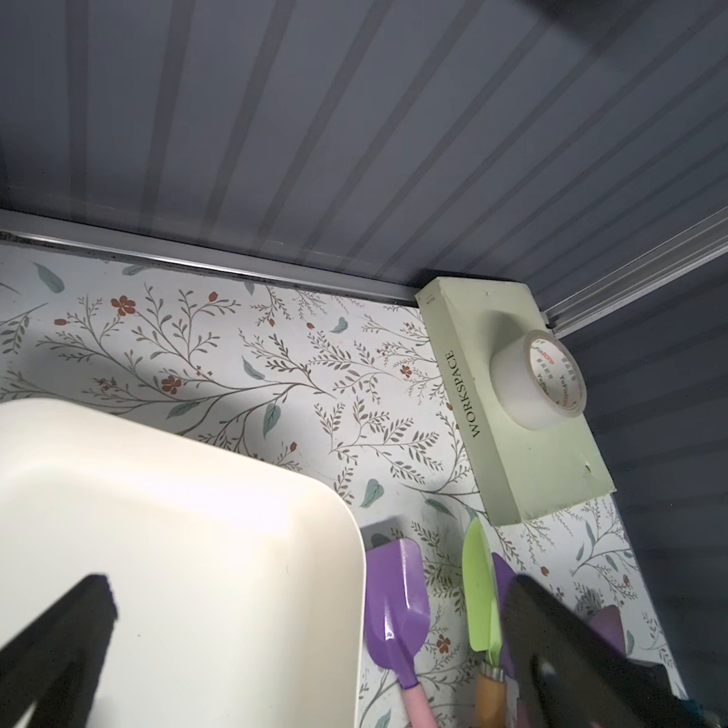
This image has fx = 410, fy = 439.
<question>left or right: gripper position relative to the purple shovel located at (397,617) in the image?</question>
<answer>left</answer>
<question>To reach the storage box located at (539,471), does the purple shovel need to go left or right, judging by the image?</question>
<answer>right</answer>
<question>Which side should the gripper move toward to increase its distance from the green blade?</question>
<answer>left</answer>
